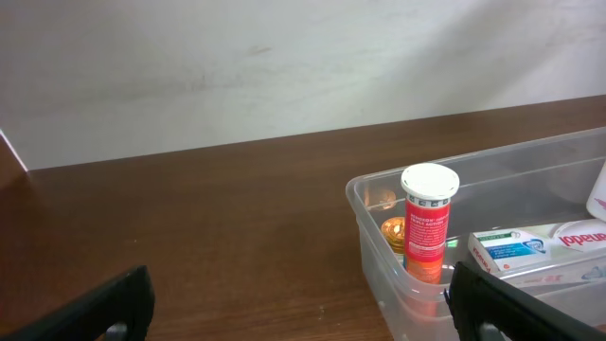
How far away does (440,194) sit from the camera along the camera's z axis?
0.18m

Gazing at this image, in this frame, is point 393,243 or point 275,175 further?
point 275,175

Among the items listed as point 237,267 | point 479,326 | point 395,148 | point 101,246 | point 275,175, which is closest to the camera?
point 479,326

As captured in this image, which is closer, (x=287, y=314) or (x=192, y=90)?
(x=287, y=314)

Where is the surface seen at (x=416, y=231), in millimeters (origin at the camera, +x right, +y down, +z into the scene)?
(76, 41, 208)

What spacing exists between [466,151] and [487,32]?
244 millimetres

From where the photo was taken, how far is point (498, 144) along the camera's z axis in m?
0.51

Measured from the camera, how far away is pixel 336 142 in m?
0.59

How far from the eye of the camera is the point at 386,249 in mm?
206

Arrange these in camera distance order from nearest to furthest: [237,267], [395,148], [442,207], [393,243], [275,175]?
[442,207], [393,243], [237,267], [275,175], [395,148]

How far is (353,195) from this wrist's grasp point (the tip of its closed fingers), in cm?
17.7

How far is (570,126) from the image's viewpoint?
53.4 cm

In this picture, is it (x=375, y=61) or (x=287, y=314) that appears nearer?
(x=287, y=314)

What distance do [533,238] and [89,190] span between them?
65.1 centimetres

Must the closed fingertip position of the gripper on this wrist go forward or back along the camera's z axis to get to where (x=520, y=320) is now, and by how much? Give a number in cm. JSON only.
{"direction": "back", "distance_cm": 3.0}

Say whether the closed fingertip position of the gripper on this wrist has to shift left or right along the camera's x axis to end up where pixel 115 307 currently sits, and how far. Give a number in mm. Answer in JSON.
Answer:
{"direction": "left", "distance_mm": 46}

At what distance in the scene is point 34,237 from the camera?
1.436 ft

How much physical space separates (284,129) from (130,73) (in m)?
0.31

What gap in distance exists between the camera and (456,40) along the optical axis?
0.57m

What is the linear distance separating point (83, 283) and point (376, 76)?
0.56m

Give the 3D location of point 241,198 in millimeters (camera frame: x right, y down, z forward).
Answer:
(-94, 41, 463)

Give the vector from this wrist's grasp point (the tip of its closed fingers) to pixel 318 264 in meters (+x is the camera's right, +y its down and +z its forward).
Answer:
(0.016, 0.067, 0.236)

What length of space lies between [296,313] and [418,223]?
0.15 m

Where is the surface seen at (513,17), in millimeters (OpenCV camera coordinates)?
(382, -281, 555)

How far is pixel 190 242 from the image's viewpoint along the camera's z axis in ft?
1.27

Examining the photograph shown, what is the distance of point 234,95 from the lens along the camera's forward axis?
60.4 centimetres

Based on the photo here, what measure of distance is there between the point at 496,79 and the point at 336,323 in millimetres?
587
